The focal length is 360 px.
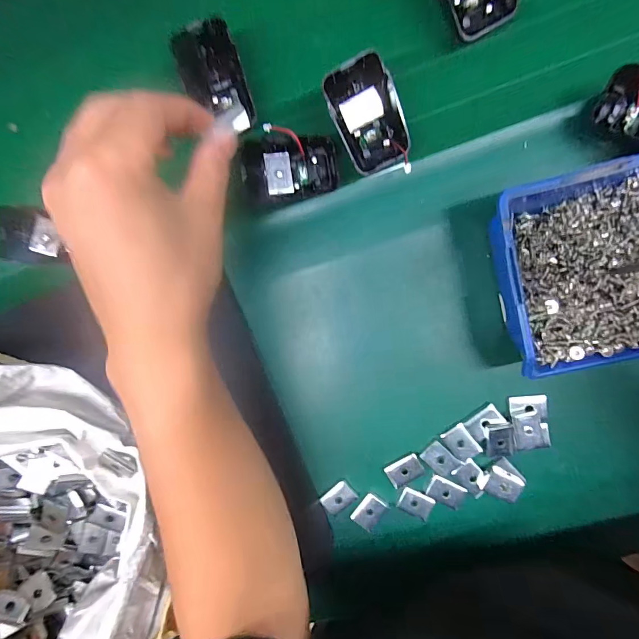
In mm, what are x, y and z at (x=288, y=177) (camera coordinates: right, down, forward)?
(-23, -107, 272)

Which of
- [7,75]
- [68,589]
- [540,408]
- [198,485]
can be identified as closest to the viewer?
[198,485]

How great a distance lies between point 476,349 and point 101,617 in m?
0.324

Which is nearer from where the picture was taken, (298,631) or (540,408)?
(298,631)

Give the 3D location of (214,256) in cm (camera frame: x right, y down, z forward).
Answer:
(-5.5, -3.3, 18.7)

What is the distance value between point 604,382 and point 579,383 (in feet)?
0.060

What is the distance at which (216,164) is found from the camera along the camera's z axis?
0.190 meters

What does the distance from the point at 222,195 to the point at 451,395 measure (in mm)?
227

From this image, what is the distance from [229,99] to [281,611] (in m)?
0.354

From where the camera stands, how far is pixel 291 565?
9.72 inches

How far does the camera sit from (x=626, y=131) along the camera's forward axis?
0.806ft

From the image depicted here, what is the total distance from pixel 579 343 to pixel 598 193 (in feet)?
0.323

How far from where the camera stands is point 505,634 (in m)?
0.214

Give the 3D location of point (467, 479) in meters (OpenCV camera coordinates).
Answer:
(0.119, 0.128, 0.288)

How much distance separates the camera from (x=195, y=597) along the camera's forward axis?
0.211 meters

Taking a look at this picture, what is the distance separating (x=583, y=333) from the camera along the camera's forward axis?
9.32 inches

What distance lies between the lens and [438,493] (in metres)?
0.292

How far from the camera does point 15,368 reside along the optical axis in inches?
10.44

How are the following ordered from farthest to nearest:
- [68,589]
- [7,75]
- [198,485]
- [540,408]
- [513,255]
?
1. [7,75]
2. [68,589]
3. [540,408]
4. [513,255]
5. [198,485]

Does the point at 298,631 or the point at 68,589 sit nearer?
the point at 298,631

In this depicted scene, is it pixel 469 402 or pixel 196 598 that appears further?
pixel 469 402

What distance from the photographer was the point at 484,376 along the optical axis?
0.930 ft

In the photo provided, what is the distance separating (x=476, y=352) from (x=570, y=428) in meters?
0.094
